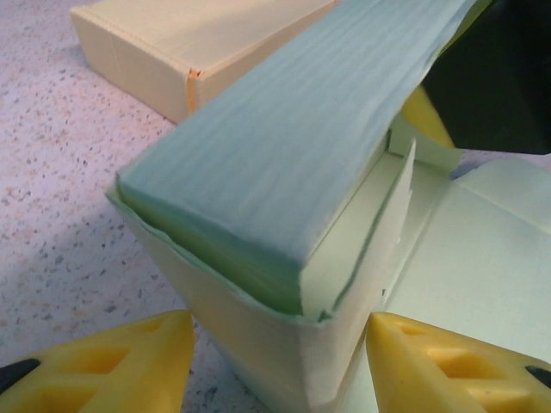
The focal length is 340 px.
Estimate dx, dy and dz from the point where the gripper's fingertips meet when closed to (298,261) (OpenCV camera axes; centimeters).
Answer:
(0.2, -2.7, -5.2)

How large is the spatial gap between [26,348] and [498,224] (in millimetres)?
234

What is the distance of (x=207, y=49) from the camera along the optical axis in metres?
0.19

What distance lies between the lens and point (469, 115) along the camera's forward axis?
13.2 cm

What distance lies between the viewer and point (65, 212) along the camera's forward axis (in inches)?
6.43

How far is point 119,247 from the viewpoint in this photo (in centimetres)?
15.5

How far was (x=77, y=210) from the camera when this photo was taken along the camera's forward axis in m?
0.17

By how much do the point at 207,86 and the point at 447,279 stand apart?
0.520ft

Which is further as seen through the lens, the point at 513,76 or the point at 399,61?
the point at 513,76

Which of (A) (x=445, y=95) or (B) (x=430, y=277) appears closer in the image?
(A) (x=445, y=95)

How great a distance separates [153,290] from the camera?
14.5 centimetres

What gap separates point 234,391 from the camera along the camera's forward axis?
125mm

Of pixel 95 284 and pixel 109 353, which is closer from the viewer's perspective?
pixel 109 353

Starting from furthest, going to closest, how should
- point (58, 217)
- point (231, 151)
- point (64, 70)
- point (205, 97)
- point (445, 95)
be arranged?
point (64, 70) > point (205, 97) > point (58, 217) > point (445, 95) > point (231, 151)

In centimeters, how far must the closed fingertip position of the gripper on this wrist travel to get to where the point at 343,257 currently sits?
8.1

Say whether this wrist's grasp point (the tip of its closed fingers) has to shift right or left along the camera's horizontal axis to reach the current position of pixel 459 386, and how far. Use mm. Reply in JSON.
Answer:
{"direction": "right", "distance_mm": 30}

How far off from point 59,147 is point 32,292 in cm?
8.8

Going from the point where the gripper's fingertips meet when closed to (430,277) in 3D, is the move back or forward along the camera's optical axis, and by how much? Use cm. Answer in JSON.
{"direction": "forward", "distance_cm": 7.0}

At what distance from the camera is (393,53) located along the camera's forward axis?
0.217ft

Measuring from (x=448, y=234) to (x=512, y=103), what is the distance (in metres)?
0.08

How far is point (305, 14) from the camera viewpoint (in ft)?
0.75

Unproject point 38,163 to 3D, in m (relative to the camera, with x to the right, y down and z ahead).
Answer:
(-0.128, -0.023, 0.179)

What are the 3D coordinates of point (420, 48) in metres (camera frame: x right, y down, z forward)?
(0.029, -0.031, 0.065)

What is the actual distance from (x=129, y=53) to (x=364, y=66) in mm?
174

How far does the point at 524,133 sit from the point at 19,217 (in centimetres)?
22.0

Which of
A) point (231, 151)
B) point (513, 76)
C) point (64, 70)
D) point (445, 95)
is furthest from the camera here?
point (64, 70)

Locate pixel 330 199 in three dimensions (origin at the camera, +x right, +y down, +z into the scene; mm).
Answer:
(7, -1, 45)
